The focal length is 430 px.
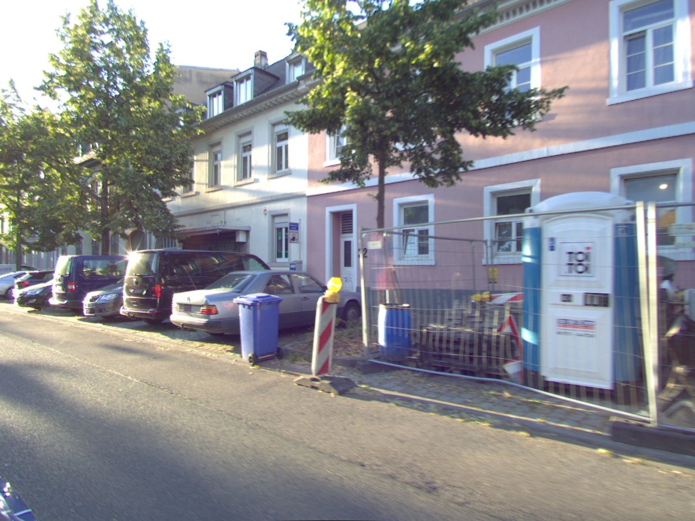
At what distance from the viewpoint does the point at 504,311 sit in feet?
21.3

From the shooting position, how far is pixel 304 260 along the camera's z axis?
648 inches

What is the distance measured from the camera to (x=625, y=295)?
4808mm

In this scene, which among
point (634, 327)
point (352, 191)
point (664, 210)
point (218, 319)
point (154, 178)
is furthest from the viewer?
point (154, 178)

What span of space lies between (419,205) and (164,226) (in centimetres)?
1049

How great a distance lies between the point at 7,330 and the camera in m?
10.9

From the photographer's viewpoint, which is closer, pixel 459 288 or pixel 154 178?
pixel 459 288

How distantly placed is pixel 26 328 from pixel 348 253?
1091 cm

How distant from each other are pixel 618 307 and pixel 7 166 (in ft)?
74.1

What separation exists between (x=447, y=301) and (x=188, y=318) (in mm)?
7474

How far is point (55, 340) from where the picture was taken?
9111mm

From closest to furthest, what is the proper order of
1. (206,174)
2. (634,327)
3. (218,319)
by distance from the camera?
(634,327)
(218,319)
(206,174)

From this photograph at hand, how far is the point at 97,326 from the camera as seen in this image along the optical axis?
37.5 feet

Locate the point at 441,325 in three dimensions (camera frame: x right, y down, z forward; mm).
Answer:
(1371, 934, 6423)

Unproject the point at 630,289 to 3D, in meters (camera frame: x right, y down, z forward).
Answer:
(3.05, 0.30, 4.80)

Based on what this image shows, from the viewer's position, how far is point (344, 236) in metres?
16.0

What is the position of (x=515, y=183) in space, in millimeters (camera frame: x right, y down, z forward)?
(4391, -1960, 11514)

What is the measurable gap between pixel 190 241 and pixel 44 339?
12.2 metres

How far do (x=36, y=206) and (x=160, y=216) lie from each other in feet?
48.3

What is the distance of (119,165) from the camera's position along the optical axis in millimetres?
16750

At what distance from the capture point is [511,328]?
6.29m

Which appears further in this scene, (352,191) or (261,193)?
(261,193)

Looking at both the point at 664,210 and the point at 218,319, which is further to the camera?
the point at 218,319
